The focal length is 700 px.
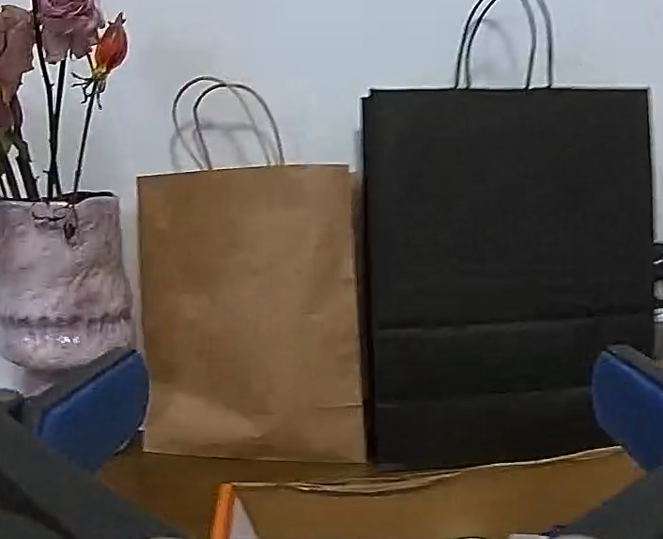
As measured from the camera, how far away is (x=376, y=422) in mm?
597

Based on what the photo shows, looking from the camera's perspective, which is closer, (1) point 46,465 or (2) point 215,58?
(1) point 46,465

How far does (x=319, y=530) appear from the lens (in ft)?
1.404

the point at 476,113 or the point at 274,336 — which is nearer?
the point at 476,113

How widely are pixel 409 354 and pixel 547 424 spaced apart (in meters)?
0.140

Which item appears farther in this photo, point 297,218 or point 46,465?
point 297,218

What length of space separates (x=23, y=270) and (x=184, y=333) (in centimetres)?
16.0

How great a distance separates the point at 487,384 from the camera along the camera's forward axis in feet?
1.930

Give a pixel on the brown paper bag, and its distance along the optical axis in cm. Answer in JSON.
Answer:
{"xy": [249, 302], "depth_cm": 62.9}

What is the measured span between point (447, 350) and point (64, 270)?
1.094 ft

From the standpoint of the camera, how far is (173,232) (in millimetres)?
645

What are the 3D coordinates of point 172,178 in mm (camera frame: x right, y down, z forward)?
(-150, -83, 644)

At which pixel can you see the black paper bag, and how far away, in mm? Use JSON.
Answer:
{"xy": [503, 266], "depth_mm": 577}

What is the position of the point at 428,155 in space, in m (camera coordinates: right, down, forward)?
(0.080, -0.094, 0.570)

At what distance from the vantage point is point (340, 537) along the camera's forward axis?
429 mm

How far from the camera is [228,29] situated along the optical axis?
0.654 m

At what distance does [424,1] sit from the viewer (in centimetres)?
64.7

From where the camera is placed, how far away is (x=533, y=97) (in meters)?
0.560

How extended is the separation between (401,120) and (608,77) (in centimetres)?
25.1
